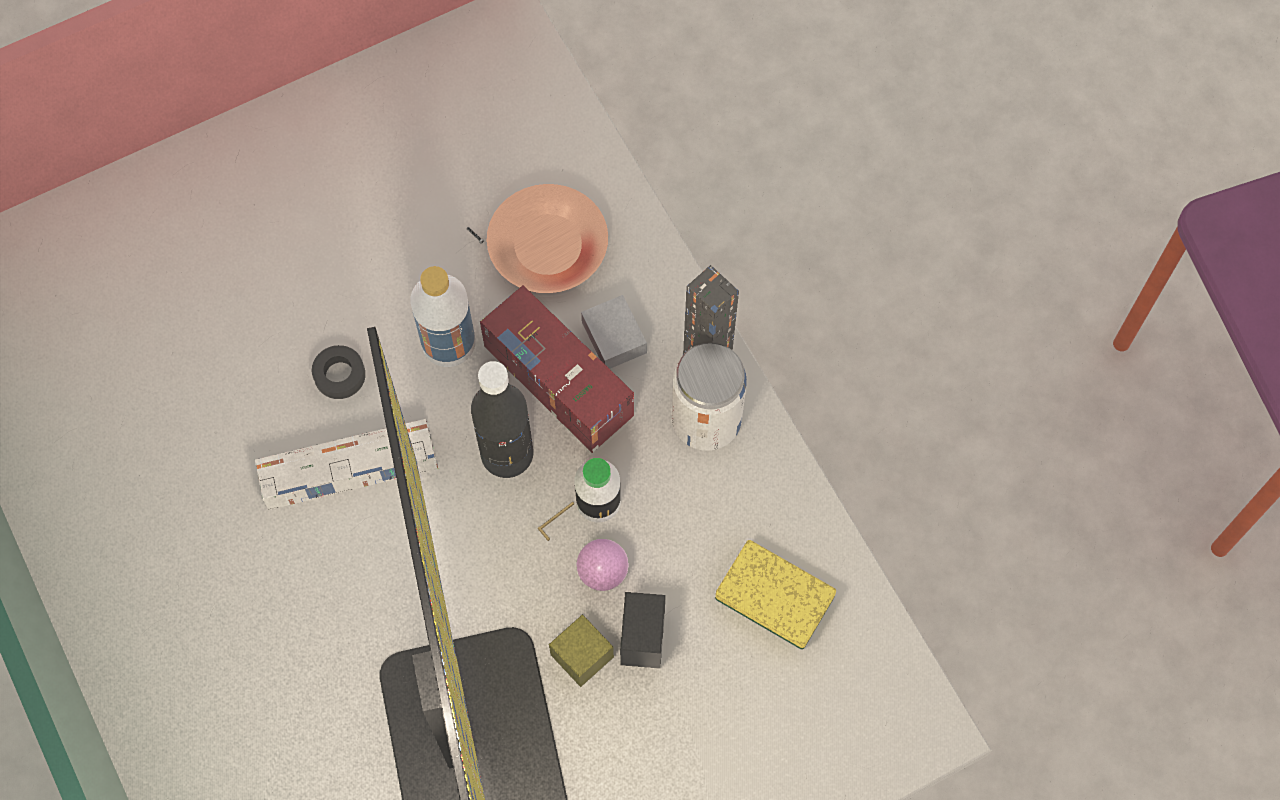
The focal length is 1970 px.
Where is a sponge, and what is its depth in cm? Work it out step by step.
Pixel: (775, 594)
Opposite edges: (730, 568), (820, 620)
Apparent size = √((820 - 730)² + (620 - 568)²) = 104 px
Actual size ≈ 11.3 cm
Depth = focal length × actual size / apparent size = 1970 × 11.3 / 104 = 214.0 cm
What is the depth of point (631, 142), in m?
3.441
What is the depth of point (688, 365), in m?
2.119
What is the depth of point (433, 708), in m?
1.836
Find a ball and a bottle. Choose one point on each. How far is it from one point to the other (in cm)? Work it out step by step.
Ball: pixel (602, 564), depth ≈ 212.2 cm
Bottle: pixel (501, 423), depth ≈ 207.7 cm
Gap in the image plane ≈ 18.5 cm
Depth gap = 212.2 - 207.7 = 4.5 cm
Straight-line distance = √(gap in the image plane² + depth gap²) = √(18.5² + 4.5²) = 19.0 cm
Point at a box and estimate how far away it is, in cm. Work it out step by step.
Pixel: (710, 310)
Opposite edges: (685, 309), (736, 311)
Apparent size = √((736 - 685)² + (311 - 309)²) = 51 px
Actual size ≈ 5.6 cm
Depth = focal length × actual size / apparent size = 1970 × 5.6 / 51 = 216.3 cm
